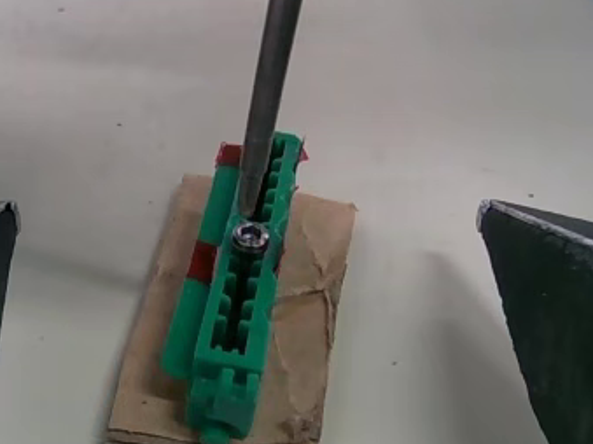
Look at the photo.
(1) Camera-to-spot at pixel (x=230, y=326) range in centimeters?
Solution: 9.1
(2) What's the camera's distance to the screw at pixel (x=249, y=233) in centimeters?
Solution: 9.4
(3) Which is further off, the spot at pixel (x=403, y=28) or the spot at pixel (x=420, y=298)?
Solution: spot at pixel (x=403, y=28)
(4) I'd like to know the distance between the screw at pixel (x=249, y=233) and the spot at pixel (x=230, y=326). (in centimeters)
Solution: 1.3
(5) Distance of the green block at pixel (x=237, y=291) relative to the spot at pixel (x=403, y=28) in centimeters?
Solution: 9.9
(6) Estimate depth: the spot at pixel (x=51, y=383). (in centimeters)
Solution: 9.5
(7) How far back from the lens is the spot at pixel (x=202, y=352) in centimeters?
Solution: 8.5
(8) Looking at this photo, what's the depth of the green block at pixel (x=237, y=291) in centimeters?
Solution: 9.3
